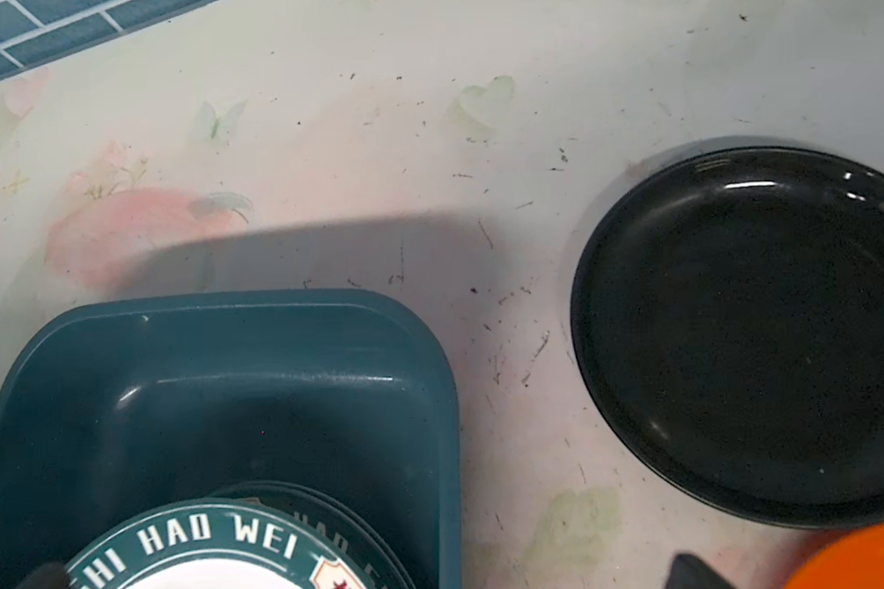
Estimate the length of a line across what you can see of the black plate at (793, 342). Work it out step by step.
Physical size ~ 15.0 cm
Opposite edges: (751, 517), (832, 156)
Size in pixels = sqrt((832 - 751)**2 + (517 - 156)**2) = 370 px
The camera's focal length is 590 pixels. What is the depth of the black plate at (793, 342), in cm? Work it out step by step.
Depth = focal length * physical size / size in pixels = 590 * 15.0 / 370 = 23.9 cm
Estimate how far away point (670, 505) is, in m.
0.254
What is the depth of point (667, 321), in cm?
27.4
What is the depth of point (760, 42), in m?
0.309
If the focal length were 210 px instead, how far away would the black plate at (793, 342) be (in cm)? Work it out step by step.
Depth = focal length * physical size / size in pixels = 210 * 15.0 / 370 = 8.5 cm
